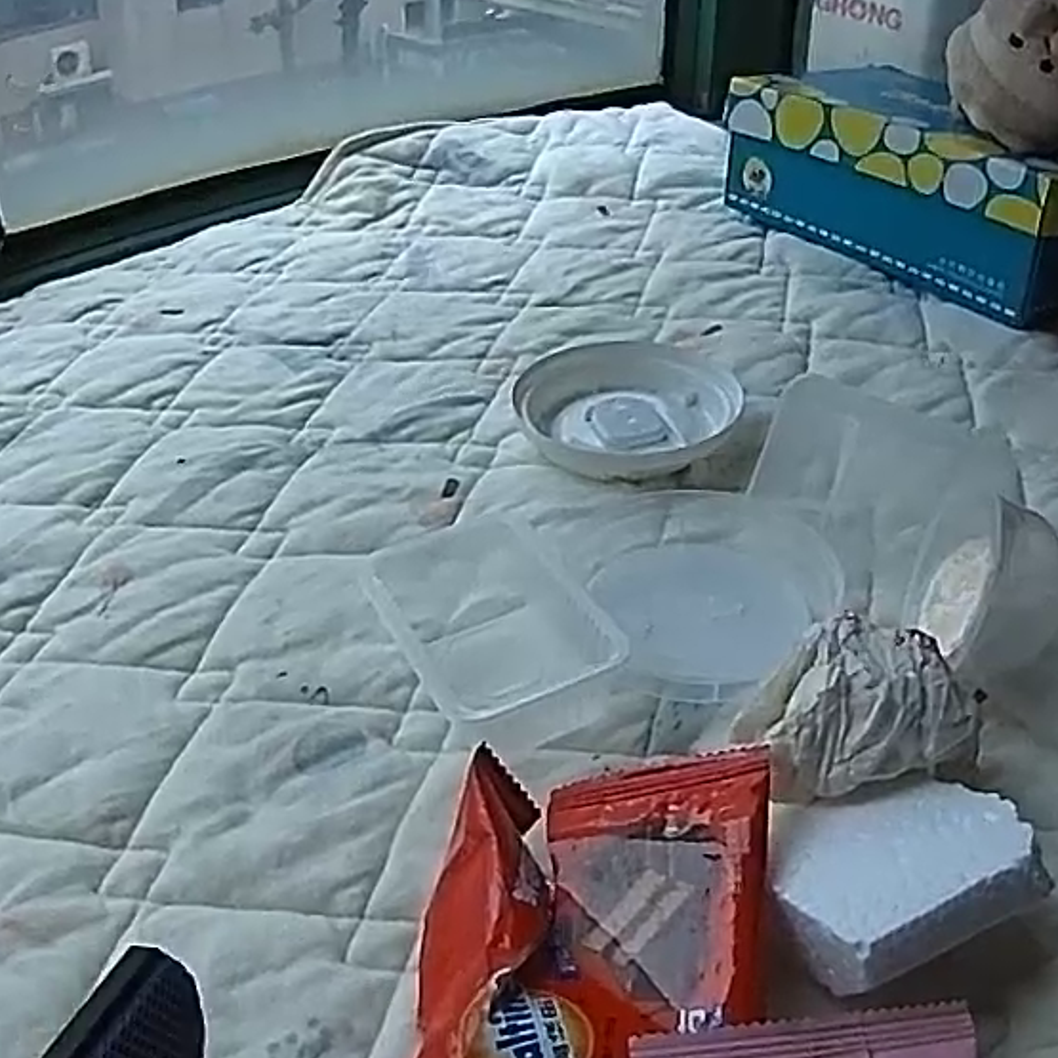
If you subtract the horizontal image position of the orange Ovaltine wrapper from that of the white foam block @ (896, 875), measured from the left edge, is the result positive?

yes

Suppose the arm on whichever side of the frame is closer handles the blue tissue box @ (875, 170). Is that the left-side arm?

no

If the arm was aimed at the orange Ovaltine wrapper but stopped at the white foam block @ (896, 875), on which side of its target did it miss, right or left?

right

